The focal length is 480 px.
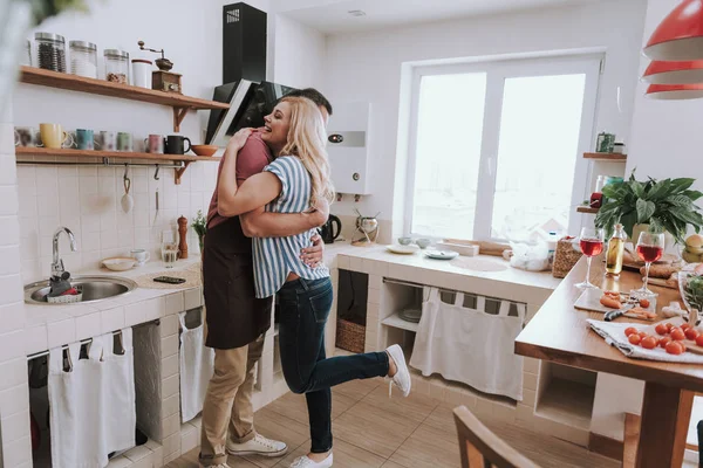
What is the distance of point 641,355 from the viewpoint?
39.8 inches

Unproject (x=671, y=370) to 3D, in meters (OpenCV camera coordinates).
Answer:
(0.65, 0.28, 0.96)

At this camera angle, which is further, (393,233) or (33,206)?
(393,233)

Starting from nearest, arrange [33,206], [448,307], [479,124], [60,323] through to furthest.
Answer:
1. [60,323]
2. [33,206]
3. [448,307]
4. [479,124]

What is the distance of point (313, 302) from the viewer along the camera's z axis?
5.91ft

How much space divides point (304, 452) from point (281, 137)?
1.45m

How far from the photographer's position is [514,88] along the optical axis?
3109 mm

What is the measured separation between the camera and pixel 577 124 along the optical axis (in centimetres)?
292

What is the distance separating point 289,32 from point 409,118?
1.04m

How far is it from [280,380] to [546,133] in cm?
224

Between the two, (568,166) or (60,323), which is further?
(568,166)

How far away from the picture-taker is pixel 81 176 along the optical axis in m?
2.23

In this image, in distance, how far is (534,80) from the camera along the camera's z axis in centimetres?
305

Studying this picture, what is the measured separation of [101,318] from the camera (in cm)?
176

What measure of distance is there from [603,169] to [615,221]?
1.01 m

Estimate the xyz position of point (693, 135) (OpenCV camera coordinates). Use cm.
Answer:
(157, -46, 219)

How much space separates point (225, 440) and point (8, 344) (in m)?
0.94

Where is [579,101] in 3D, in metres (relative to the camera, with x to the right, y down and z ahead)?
(1.39, -0.81, 2.91)

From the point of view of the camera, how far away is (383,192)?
3482mm

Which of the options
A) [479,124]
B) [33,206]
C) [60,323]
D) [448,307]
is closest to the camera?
[60,323]

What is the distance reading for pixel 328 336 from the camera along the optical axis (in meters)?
3.09

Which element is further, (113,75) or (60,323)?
(113,75)

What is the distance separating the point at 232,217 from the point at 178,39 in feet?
4.79
